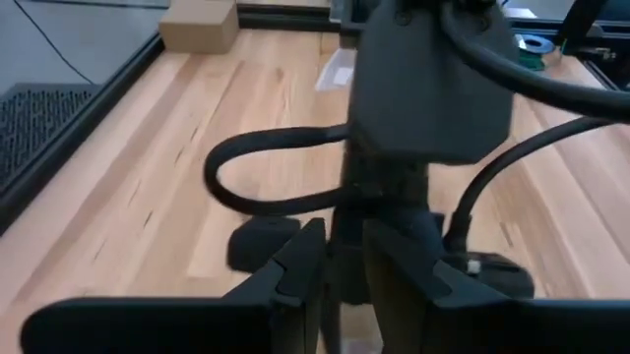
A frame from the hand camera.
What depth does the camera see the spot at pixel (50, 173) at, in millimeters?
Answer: 346 millimeters
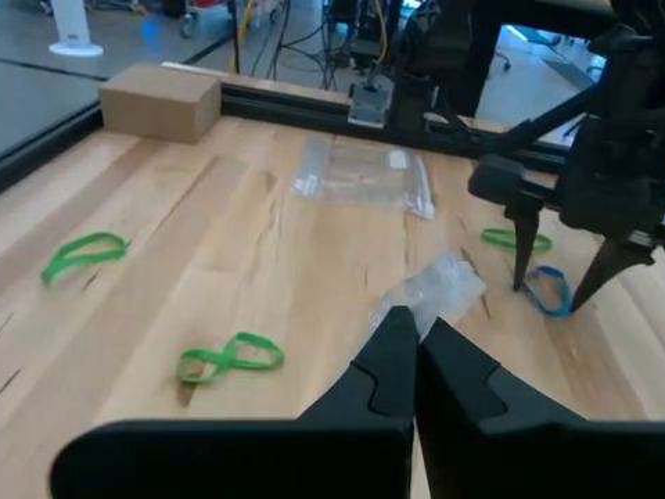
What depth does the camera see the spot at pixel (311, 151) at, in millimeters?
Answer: 566 millimeters
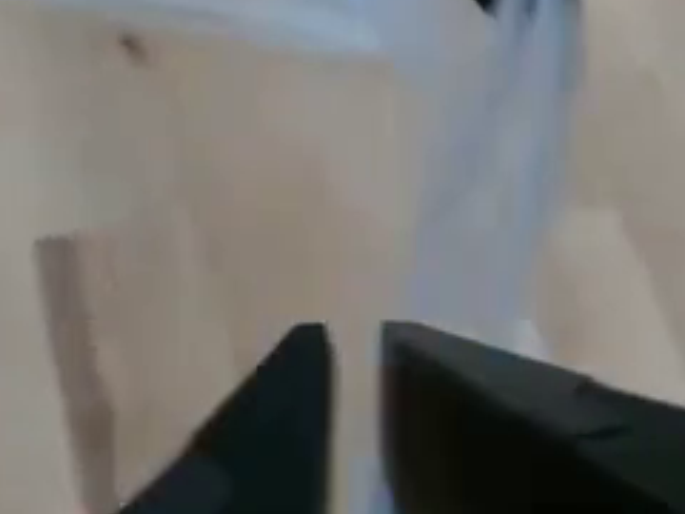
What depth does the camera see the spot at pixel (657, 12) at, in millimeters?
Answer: 343 millimeters
